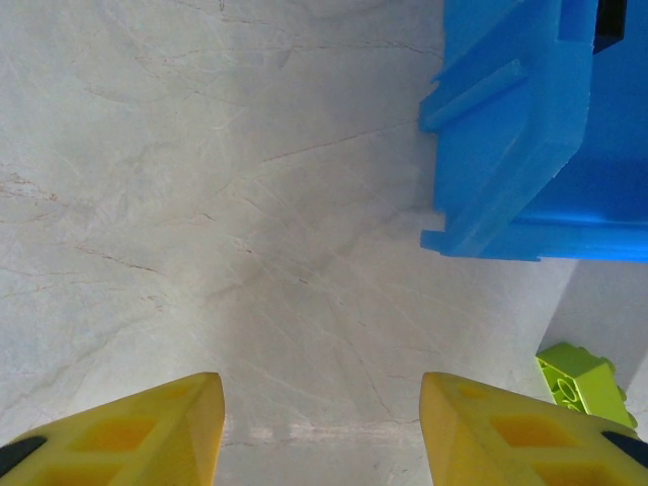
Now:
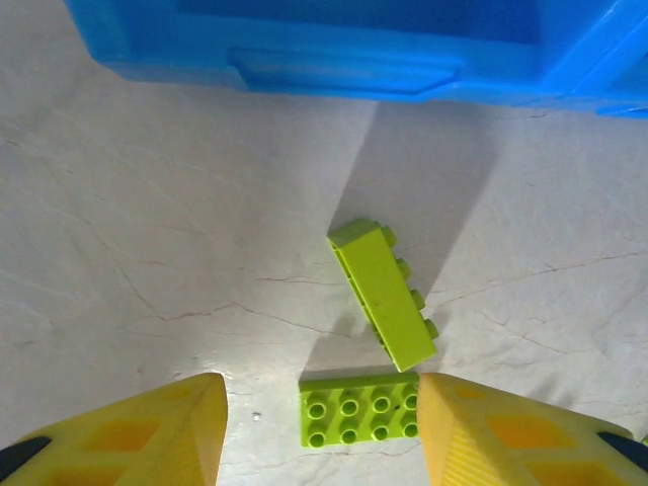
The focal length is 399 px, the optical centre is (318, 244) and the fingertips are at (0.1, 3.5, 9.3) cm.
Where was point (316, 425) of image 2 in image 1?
out of view
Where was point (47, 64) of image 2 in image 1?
[337, 222]
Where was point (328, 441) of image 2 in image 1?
out of view
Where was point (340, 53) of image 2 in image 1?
[620, 246]
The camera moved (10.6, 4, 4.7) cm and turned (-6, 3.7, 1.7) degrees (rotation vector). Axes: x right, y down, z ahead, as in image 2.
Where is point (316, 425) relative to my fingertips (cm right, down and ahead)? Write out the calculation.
Same point in image 1: out of view, so can't triangulate
Estimated depth ≈ 19.4 cm
Right of the camera = (x - centre x) * depth / focal length = (316 - 318) * 19.4 / 399 = -0.1 cm
Down from the camera = (y - centre y) * depth / focal length = (425 - 244) * 19.4 / 399 = 8.8 cm
Offset = (right, down, depth) - fingertips = (-0.1, 8.8, 19.4) - (0.1, 3.5, 9.3) = (-0.2, 5.3, 10.1) cm
Between the fingers? no
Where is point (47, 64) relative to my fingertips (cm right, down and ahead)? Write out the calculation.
Same point in image 1: (337, 222)
Lens distortion: small
Corrected for the turn = (337, 222) rotated by (6, -3.7, -1.7) degrees = (310, 180)
Disparity in x = 310 - 47 = 263 px
Pixels from centre = 310 - 318 = -8 px
Depth = (focal length * move right - pixels from centre * move ahead) / disparity = (399 * 10.6 - (-8) * 4.7) / 263 = (4229.4 - (-37.6)) / 263 = 4267 / 263 = 16.2 cm
Right of the camera ≈ -11.2 cm
Down from the camera ≈ -7.4 cm
Offset = (right, down, depth) - fingertips = (-11.2, -7.4, 16.2) - (0.1, 3.5, 9.3) = (-11.3, -10.9, 6.9) cm
Between the fingers? no
